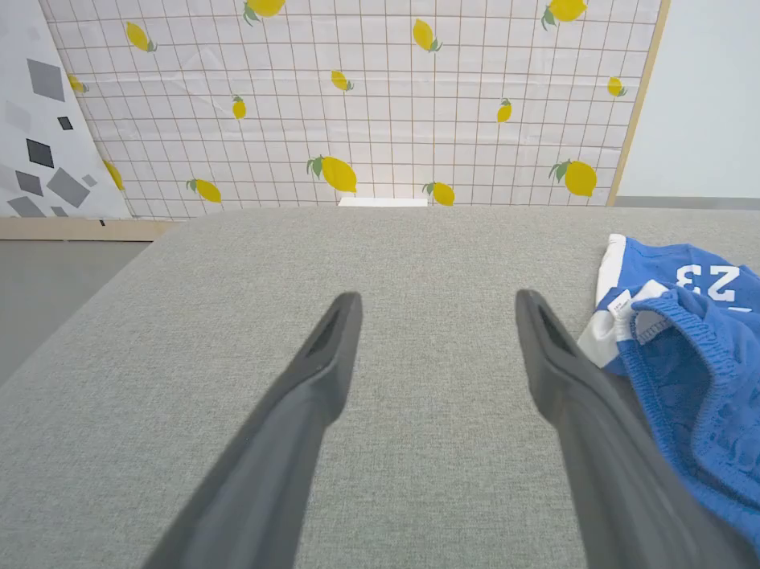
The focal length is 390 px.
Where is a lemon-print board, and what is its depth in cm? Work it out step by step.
Location: (297, 101)
Opposite edges: (83, 110), (633, 110)
Span in the image = 633 - 83 = 550 px
Physical span ~ 122.5 cm
Depth = focal length * physical span / span in the image = 390 * 122.5 / 550 = 86.9 cm
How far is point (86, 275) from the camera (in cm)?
96.7
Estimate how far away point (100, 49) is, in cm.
77.7
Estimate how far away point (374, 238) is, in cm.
39.3
